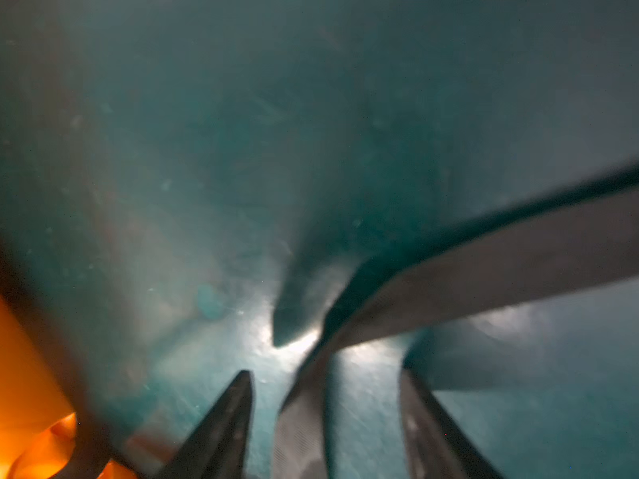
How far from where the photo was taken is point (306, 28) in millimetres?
69

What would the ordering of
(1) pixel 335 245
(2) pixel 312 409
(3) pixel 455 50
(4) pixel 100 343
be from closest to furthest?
(3) pixel 455 50, (1) pixel 335 245, (2) pixel 312 409, (4) pixel 100 343

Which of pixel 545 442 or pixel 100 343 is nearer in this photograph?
pixel 545 442

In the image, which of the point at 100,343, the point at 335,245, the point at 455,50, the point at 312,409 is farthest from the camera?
the point at 100,343

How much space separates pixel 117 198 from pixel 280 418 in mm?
107

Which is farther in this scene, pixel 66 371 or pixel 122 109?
pixel 66 371

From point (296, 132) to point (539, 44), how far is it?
6.0 centimetres

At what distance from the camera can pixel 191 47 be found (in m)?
0.077

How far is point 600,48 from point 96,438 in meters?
0.271

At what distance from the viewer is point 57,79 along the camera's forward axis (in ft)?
0.298

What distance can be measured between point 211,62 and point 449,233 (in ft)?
0.273

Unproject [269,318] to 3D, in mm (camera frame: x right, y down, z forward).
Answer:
(-19, 28, 103)

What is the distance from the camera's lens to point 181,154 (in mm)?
89

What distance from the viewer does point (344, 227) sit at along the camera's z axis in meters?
0.084

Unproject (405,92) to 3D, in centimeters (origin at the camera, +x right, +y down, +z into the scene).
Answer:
(2.2, -3.5, 6.8)

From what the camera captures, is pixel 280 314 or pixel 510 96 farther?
pixel 280 314

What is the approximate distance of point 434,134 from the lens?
0.229 feet

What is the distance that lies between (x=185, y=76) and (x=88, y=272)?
3.69 inches

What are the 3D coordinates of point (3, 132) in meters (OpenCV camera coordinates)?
(-0.122, -0.039, 0.104)

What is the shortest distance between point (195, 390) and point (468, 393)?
11.6 centimetres

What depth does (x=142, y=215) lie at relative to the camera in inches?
3.99

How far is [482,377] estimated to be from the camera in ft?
0.294

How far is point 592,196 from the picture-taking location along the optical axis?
6.6cm
